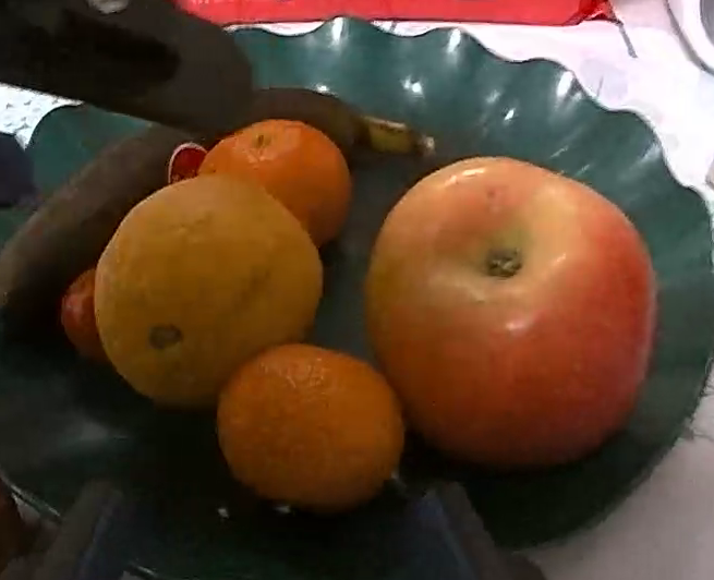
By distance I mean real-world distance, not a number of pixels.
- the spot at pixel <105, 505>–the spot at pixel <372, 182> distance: 155 millimetres
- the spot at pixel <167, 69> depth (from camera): 90 millimetres
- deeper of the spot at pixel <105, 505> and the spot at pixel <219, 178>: the spot at pixel <219, 178>
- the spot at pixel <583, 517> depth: 131 millimetres
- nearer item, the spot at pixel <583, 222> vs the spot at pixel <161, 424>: the spot at pixel <583, 222>
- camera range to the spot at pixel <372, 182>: 230 millimetres
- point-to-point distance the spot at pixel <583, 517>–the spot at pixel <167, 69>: 118 millimetres
